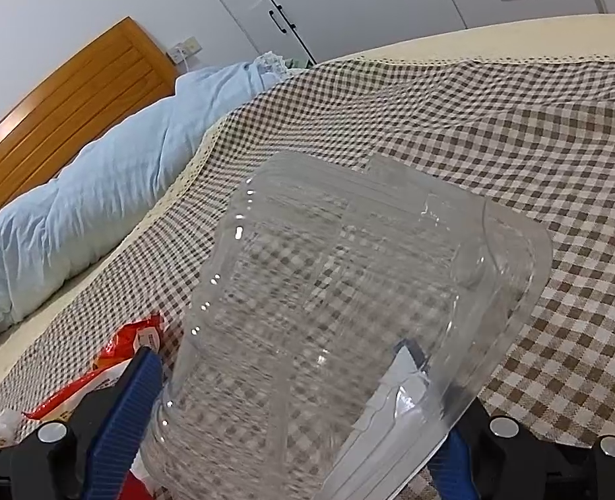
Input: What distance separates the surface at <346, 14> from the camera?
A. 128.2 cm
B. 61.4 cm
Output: A
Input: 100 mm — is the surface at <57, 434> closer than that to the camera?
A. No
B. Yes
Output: B
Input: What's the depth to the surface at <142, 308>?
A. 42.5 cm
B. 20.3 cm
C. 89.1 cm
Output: A
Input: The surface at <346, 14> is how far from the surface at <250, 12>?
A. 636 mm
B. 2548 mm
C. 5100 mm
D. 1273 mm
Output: A
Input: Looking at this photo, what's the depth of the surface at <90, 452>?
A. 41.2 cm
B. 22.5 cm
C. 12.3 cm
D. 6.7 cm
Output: D
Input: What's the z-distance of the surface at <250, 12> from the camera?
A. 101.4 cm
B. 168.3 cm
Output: B
